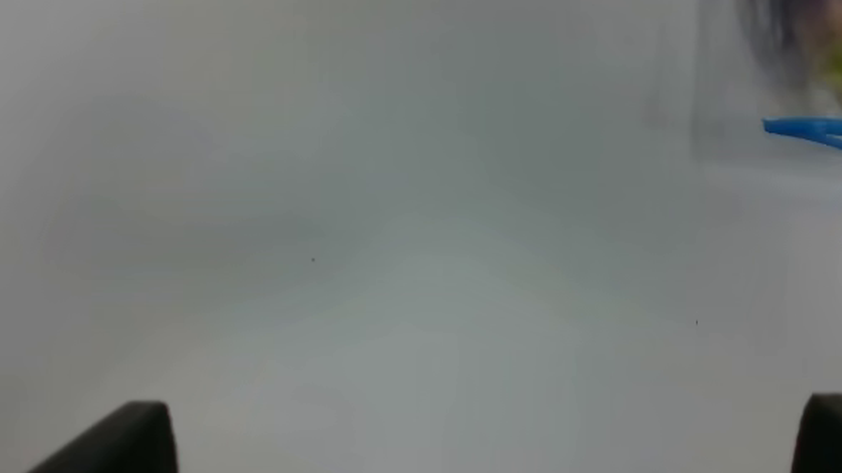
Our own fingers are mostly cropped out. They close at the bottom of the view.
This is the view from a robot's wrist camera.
How far off is the bag @ (722,57) from the hand's fingertips?
Answer: Approx. 43.3cm.
